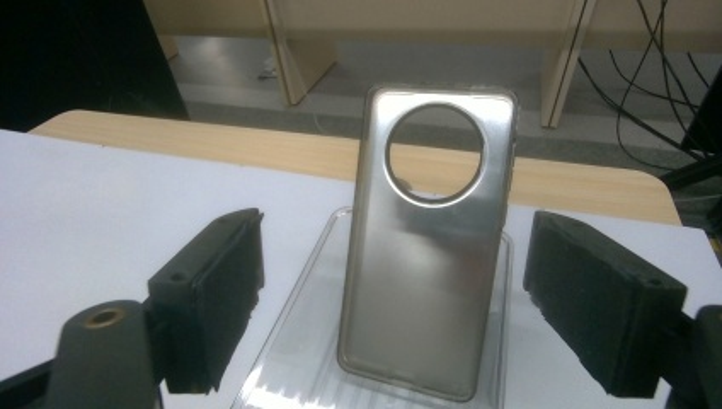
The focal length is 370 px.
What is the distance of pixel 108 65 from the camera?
4.285ft

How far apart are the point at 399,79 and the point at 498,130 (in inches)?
73.25

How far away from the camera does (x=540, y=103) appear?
166.5 centimetres

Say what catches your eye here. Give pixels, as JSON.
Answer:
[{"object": "clear ribbed tray", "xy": [298, 358]}]

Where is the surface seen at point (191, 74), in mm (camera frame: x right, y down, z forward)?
(-1019, -786, 2218)

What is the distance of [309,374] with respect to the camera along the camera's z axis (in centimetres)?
22.5

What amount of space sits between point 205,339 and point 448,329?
0.16m

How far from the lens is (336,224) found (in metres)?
0.32

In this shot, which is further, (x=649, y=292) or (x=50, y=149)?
(x=50, y=149)

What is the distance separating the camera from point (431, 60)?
208.7 cm

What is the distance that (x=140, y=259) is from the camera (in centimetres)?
30.5

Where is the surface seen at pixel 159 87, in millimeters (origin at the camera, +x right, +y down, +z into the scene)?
(-743, -431, 1356)

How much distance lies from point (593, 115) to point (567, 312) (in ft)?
5.90

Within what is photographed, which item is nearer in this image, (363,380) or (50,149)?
(363,380)

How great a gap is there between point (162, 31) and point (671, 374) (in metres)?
2.15

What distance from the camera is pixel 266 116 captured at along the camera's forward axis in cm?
176.2

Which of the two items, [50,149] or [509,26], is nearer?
[50,149]

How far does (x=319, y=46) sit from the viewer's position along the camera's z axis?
6.304 feet
